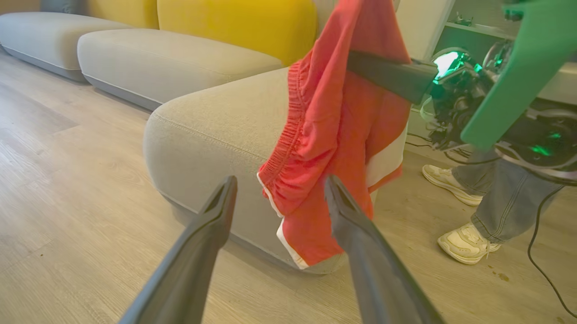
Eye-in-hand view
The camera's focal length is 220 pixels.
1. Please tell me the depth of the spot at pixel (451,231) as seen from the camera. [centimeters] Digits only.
73
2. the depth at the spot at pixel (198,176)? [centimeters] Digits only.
51
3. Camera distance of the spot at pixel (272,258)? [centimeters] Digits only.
60
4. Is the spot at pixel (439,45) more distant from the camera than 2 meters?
Nope.
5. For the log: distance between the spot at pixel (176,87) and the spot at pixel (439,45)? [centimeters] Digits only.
147
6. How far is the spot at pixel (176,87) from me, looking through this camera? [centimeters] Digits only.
103
